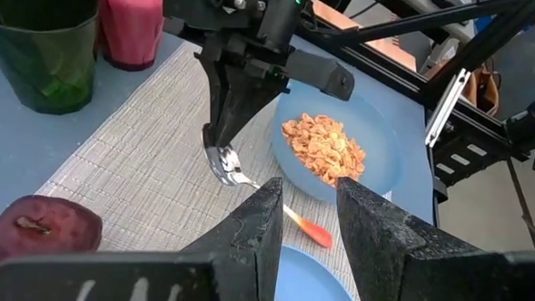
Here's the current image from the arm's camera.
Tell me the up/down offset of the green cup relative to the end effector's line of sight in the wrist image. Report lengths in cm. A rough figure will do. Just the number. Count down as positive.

-8

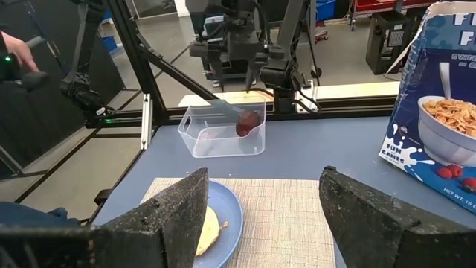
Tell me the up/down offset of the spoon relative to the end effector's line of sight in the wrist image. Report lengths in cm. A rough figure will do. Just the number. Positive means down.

-3

